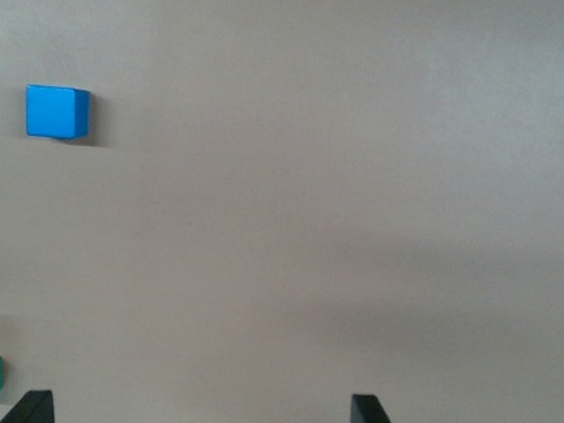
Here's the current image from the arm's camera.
**Question:** From where this photo was taken, how far away is the surface at (289, 98), in cm? Reply in plain English.
**Answer:** The distance between the lens and the surface at (289, 98) is 54.7 centimetres.

**Question:** How far apart, point to point, are the surface at (289, 98) and the surface at (303, 345), in cm? Reply in plain English.
**Answer:** The surface at (289, 98) and the surface at (303, 345) sit about 28.6 centimetres from each other.

**Question:** Is distance camera to the surface at (157, 111) smaller than 100 centimetres?
**Answer:** Yes

**Question:** distance from the surface at (426, 219) to the surface at (89, 329), in cm? Reply in plain English.
**Answer:** Between the surface at (426, 219) and the surface at (89, 329), the distance is 41.0 centimetres.

